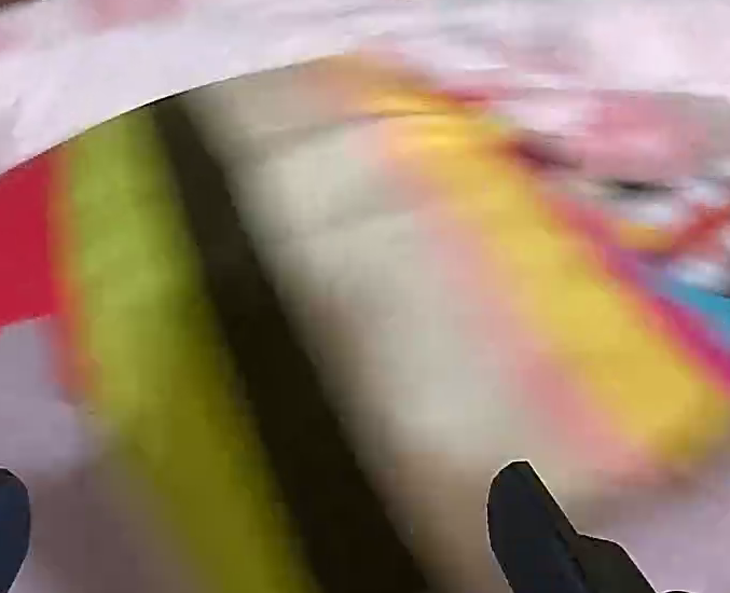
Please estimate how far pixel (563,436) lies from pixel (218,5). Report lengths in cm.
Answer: about 75.1 centimetres
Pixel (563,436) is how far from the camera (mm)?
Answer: about 222 millimetres
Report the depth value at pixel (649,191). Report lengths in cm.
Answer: about 57.1 centimetres
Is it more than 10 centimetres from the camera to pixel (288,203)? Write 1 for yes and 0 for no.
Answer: 1
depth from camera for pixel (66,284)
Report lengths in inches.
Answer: about 10.1 inches
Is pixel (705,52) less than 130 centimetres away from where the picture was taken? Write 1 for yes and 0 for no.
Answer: 1
